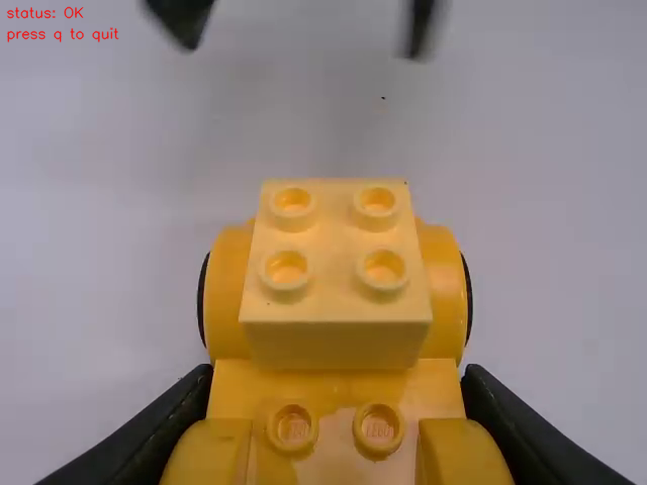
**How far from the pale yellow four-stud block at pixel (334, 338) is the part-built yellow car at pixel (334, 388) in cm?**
1.6

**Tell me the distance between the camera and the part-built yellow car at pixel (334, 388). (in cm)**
7.9

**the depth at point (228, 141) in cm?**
15.7

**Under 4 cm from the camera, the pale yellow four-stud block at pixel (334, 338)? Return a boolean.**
false

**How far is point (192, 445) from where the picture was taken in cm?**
6.5

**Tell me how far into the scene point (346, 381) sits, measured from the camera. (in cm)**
8.0

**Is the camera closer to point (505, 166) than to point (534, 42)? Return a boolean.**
true

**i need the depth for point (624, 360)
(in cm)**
12.0

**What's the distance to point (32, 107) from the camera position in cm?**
16.5

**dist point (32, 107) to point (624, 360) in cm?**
23.9

